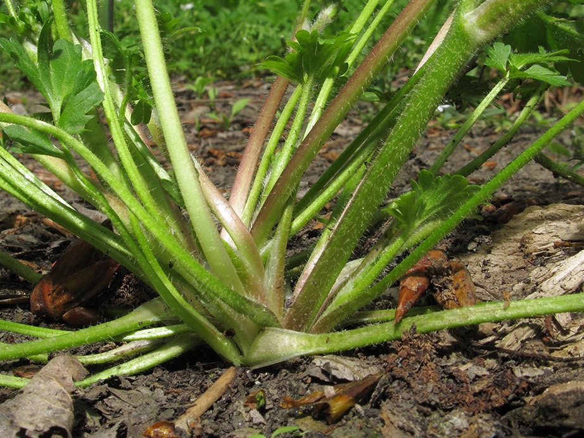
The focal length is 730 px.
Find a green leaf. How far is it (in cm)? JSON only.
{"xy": [60, 79], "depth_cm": 21.3}
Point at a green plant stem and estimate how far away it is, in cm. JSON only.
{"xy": [134, 207], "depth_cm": 20.6}
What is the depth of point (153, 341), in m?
0.237
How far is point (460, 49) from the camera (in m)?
0.207
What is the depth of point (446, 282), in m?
0.242
